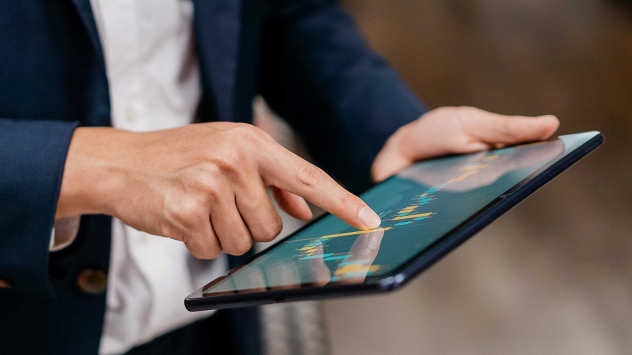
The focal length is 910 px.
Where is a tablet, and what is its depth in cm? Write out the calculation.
Position in the image: (403, 232)
Opposite edges: (188, 308), (601, 137)
Apparent span = √((601 - 188)² + (308 - 137)²) = 447 px
Actual span ≈ 26.0 cm
Depth = focal length · actual span / apparent span = 910 · 26.0 / 447 = 52.9 cm
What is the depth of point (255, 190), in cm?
53.8
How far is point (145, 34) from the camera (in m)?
0.693
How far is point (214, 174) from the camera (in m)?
0.531
